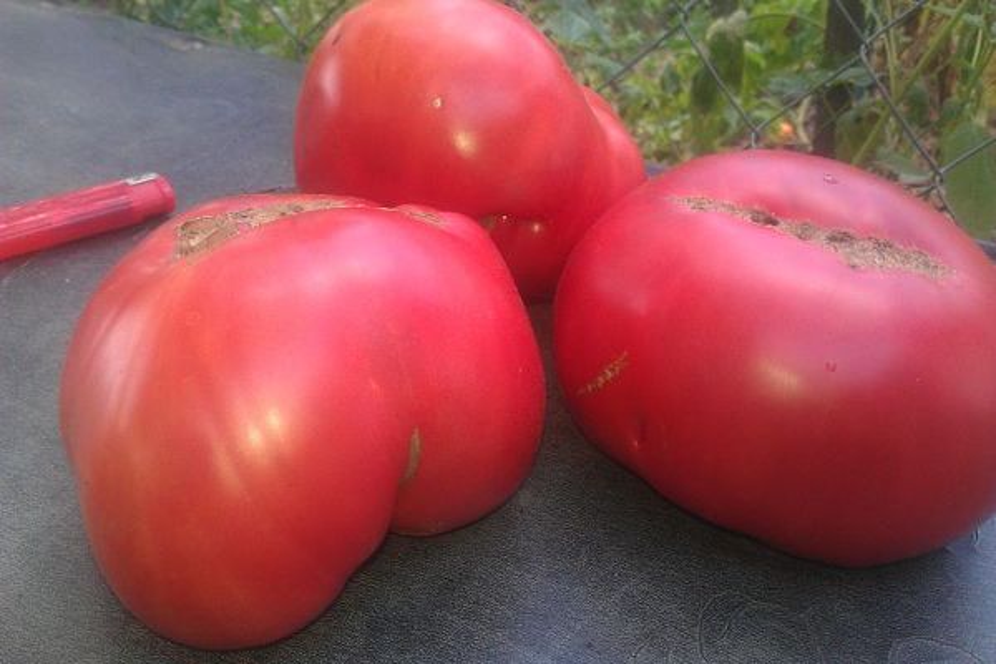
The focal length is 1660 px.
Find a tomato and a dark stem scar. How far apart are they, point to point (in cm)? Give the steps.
Tomato: at (291, 405), depth ≈ 37.6 cm
Dark stem scar: at (830, 239), depth ≈ 42.1 cm
Gap across the image ≈ 13.8 cm
Depth gap = 42.1 - 37.6 = 4.5 cm
Distance = √(gap across the image² + depth gap²) = √(13.8² + 4.5²) = 14.5 cm
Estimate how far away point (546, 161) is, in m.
0.462
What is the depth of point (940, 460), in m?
0.402
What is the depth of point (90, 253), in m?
0.552
